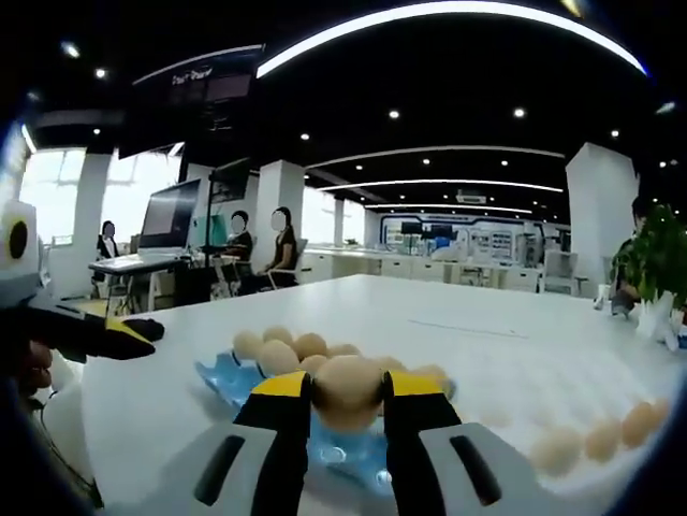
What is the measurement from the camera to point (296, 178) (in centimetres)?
453.2

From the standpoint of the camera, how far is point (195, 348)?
0.275 meters

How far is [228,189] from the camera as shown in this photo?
5.151 feet

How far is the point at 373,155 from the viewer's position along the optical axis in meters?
3.936

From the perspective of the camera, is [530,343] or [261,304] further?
[261,304]

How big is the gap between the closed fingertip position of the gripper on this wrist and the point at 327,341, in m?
0.251

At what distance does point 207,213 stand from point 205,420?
1.788m

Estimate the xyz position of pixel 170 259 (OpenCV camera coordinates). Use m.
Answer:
(-0.477, -0.020, 0.475)

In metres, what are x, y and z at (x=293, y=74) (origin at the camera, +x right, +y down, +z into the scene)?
(-0.643, -2.306, 1.936)

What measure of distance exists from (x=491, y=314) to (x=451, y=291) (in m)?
0.301

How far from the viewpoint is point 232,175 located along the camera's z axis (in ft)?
5.091

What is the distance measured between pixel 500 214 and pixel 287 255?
576.8 cm

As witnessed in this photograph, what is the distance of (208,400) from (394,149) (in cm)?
432.5

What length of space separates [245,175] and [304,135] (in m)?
2.155

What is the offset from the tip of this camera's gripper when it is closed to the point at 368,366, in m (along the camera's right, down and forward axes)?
(0.000, -0.003, -0.015)

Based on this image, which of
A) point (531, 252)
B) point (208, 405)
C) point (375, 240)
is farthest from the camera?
point (375, 240)

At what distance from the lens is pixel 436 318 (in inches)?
19.54

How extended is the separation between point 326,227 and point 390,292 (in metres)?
4.964

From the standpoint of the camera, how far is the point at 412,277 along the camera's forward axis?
269.2cm

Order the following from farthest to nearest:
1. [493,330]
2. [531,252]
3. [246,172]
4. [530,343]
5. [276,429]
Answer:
[531,252] > [246,172] > [493,330] > [530,343] > [276,429]

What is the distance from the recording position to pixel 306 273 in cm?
363.0

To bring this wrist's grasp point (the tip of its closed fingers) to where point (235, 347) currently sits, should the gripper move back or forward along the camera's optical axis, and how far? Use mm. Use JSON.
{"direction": "forward", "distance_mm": 99}

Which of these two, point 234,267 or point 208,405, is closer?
point 208,405

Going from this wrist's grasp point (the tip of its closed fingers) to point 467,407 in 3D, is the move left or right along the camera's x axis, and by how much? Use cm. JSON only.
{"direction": "right", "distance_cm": 11.6}

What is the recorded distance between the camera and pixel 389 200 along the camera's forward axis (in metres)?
5.895

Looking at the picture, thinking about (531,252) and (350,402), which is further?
(531,252)

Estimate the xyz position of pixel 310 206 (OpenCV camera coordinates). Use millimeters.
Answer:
(-891, -1467, 5375)
